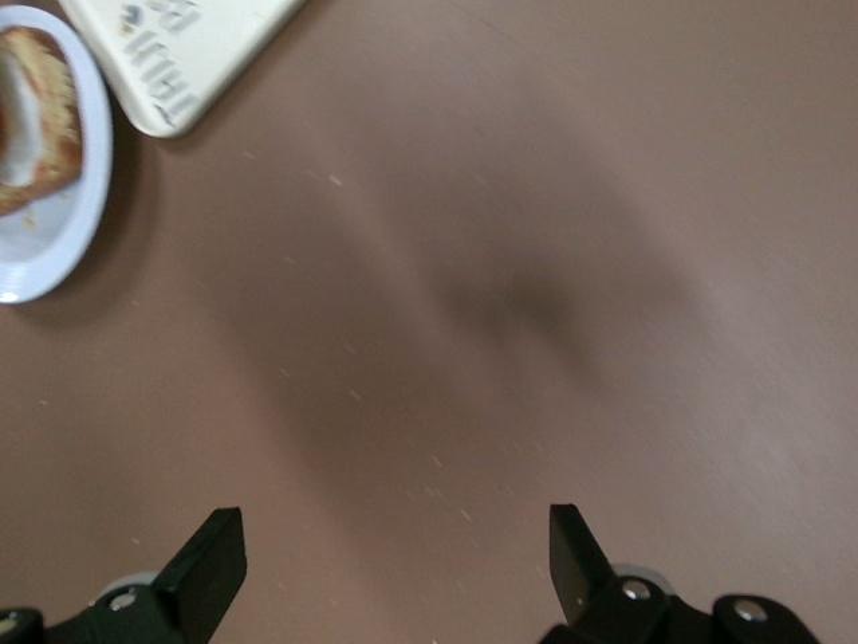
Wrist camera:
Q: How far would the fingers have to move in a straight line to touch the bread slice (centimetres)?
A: approximately 39 centimetres
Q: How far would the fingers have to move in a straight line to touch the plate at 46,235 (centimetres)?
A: approximately 40 centimetres
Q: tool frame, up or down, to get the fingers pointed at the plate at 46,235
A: up
